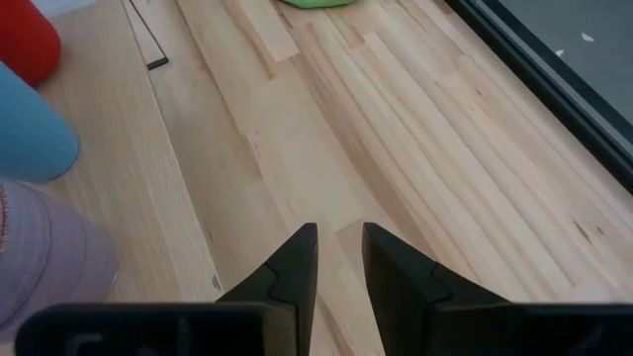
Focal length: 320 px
(1) how much left or right till im lined up with the red mug
Solution: 25.6 centimeters to the left
(2) How deep is the red mug relative to the fingertips, in the gripper's pointing direction?
Solution: 20.2 centimeters
(3) vertical offset of the red mug from the tool axis in the gripper frame?
Solution: 7.4 centimeters up
